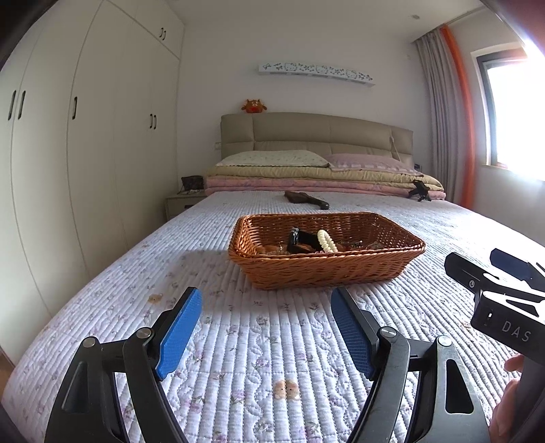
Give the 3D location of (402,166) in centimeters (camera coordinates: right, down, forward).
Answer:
(97.9, -48.7, 125.6)

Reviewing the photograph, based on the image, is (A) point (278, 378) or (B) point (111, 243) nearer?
(A) point (278, 378)

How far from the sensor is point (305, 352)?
176 millimetres

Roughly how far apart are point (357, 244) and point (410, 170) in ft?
4.251

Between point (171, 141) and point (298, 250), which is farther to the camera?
point (171, 141)

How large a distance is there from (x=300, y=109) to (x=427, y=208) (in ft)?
4.689

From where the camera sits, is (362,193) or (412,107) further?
(412,107)

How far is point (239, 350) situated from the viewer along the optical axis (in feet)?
0.587

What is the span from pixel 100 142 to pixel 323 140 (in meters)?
1.685

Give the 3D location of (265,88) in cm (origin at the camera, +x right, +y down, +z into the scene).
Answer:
(-2.3, -136.0, 164.4)

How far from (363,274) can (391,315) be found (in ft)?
0.252

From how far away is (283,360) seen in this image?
6.59 inches

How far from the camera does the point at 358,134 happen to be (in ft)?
5.368

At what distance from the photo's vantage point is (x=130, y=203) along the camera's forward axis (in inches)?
47.59

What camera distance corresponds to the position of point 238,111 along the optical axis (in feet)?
5.656

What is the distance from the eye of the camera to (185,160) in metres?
1.872

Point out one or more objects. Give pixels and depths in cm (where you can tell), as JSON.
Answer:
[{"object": "brown wicker basket", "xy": [326, 270], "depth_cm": 25.9}, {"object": "small black tripod", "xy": [420, 190], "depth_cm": 110.8}, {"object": "cream spiral bracelet", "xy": [326, 241]}]

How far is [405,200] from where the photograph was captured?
109.2cm
